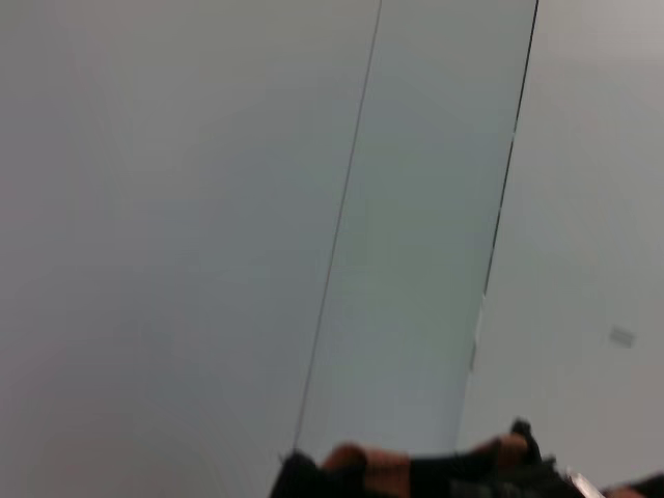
Prompt: Identify whichever of pixel x=105, y=103 and pixel x=166, y=431 lies farther from the camera.
Response: pixel x=166, y=431

Prompt: Identify whichever of pixel x=66, y=84 and pixel x=447, y=77 lies farther from the camera.
Response: pixel x=447, y=77

Prompt: Identify whichever of pixel x=344, y=22 and pixel x=114, y=408 lies farther from the camera.
Response: pixel x=344, y=22

Prompt: If you stretched a string from pixel x=114, y=408 straight to pixel x=66, y=84, how long would it be (inches)? Leave out the unit.
Response: 9.2

Prompt: I'd like the distance from the camera to pixel x=416, y=394. Measure in inches. Leave out the unit.
Response: 32.9

Prompt: Calculate the distance from pixel x=447, y=77 to pixel x=166, y=431. Measure in inches. Leave out the unit.
Response: 20.8

Prompt: Give me the direct distance from pixel x=416, y=394 to pixel x=105, y=103. Measure in inches. Leave out the unit.
Response: 22.2

